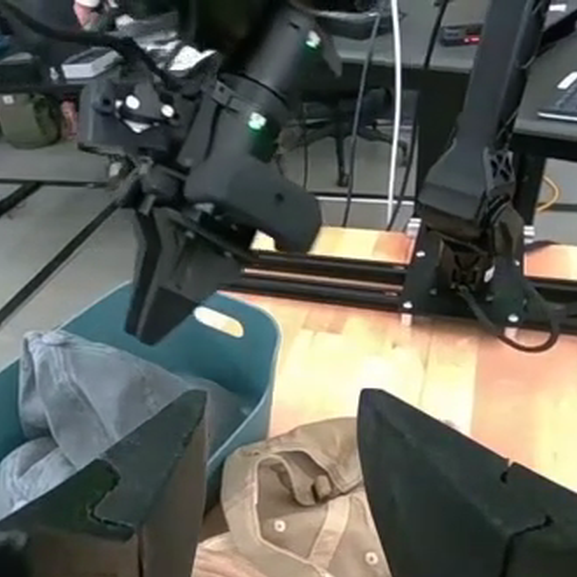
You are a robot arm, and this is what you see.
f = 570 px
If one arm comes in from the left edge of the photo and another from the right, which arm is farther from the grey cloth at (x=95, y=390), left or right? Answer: right
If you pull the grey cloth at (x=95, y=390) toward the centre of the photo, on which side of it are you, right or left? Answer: right
